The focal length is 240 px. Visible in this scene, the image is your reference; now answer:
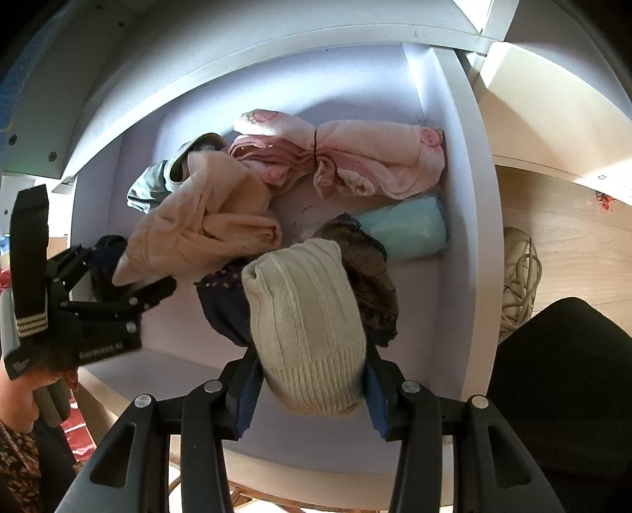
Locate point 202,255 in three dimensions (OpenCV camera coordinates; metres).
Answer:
(-0.086, -0.014, 0.171)

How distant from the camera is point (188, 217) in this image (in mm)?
160

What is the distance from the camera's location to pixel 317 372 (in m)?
0.089

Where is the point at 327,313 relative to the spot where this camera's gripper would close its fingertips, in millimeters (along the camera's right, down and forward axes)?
(4, -21, -36)

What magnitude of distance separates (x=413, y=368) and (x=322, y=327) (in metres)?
0.151

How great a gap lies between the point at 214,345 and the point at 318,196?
0.633 ft

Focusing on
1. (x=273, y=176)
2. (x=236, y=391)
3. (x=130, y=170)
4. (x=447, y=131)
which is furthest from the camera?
(x=130, y=170)

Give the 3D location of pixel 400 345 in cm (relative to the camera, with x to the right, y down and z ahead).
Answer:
(7.7, 6.3, 19.7)

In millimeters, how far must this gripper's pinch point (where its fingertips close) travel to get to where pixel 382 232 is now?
90

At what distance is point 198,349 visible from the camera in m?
0.254

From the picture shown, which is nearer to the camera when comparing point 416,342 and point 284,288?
point 284,288

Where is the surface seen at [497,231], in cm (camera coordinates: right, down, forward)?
(9.8, -2.3, 9.9)

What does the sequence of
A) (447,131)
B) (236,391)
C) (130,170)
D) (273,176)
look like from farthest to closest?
(130,170) > (273,176) > (447,131) > (236,391)

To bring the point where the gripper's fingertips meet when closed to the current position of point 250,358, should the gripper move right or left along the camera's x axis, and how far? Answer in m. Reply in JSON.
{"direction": "left", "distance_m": 0.027}

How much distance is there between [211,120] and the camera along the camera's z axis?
223mm

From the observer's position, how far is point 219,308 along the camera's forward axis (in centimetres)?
17.1

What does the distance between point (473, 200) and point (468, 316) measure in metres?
0.066

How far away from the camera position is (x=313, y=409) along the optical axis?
9.0 centimetres

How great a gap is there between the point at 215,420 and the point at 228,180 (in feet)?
0.531

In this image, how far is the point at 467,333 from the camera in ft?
0.380

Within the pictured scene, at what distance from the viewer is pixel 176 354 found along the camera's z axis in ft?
0.873

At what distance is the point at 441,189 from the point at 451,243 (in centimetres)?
4.6

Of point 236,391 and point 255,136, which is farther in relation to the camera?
point 255,136

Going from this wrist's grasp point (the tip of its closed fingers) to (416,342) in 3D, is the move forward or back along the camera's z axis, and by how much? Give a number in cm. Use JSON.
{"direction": "forward", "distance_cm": 6.4}

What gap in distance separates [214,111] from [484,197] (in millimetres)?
287

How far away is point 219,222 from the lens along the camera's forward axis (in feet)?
0.562

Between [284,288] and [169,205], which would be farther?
[169,205]
